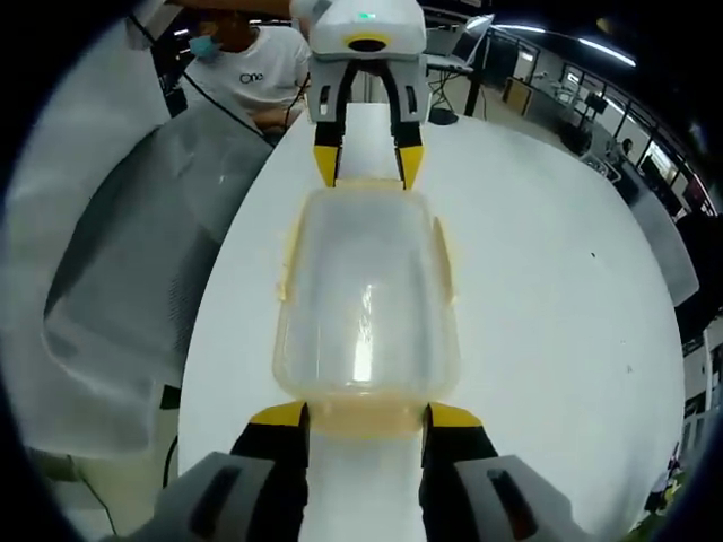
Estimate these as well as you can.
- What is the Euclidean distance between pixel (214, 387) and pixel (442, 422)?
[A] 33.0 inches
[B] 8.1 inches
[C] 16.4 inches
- B
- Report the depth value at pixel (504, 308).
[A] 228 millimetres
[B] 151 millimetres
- A
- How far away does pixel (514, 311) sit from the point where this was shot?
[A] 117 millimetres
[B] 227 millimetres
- B
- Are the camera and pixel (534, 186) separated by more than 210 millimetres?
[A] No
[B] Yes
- B
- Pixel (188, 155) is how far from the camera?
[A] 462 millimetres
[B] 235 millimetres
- B
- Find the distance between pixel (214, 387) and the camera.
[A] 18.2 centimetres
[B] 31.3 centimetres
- A
